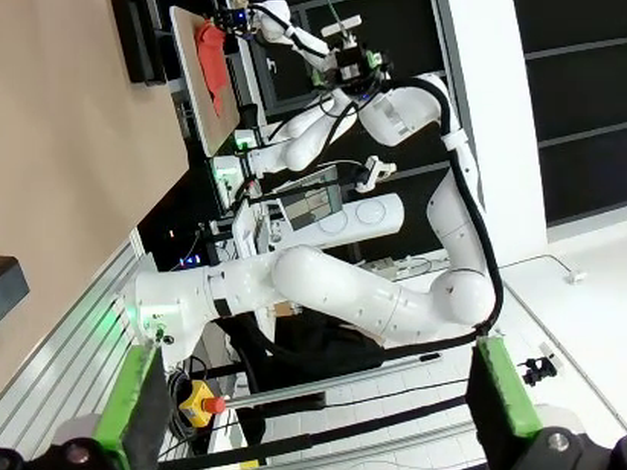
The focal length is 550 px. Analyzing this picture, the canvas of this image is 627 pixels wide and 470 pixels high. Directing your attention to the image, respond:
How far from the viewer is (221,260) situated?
86.56 inches

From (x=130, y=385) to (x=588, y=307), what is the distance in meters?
4.44

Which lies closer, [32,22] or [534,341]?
[32,22]

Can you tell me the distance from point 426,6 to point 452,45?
1.394 feet

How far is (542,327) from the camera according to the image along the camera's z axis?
3.76 m

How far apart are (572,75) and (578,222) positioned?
1429mm

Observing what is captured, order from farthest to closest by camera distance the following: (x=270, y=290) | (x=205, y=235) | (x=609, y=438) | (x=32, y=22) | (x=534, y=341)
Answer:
(x=534, y=341) → (x=609, y=438) → (x=205, y=235) → (x=270, y=290) → (x=32, y=22)

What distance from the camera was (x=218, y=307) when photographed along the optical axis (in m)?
1.09

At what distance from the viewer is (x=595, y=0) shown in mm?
4355

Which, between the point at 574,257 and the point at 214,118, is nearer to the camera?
the point at 214,118

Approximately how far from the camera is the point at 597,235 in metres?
4.88

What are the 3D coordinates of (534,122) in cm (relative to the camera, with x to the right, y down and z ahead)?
(203.4, -101.1, 472.5)

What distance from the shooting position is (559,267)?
15.113 feet

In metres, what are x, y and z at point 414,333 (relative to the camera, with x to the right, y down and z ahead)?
(0.190, 0.188, 1.025)

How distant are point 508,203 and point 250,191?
9.954ft

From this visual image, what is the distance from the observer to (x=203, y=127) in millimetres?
2028

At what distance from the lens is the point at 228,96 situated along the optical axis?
8.744ft

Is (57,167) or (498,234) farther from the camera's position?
(498,234)

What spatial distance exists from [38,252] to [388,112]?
78.9 cm

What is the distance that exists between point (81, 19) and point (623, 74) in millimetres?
5276

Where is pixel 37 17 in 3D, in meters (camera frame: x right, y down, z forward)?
(-0.323, -0.247, 0.552)

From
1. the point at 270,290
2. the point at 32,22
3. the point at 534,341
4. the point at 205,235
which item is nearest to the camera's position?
the point at 32,22

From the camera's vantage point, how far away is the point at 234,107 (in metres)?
2.81
